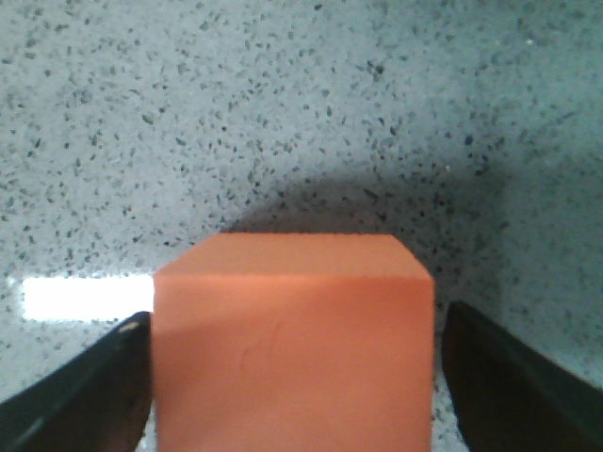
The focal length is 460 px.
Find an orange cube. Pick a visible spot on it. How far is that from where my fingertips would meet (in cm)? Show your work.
Where the fingertips would meet: pixel (310, 342), depth: about 11.7 cm
Orange cube: pixel (294, 338), depth: about 9.8 cm
Ahead = object depth - fingertip depth = 9.8 - 11.7 = -1.9 cm
Right of the fingertips: about -0.4 cm
Down from the fingertips: about -0.6 cm
Total distance = sqrt(ahead^2 + right^2 + down^2) = sqrt((-1.9)^2 + (-0.4)^2 + (-0.6)^2) = 2.0 cm
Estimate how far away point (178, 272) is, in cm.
10.0
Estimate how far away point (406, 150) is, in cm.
15.3
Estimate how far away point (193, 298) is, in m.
0.10
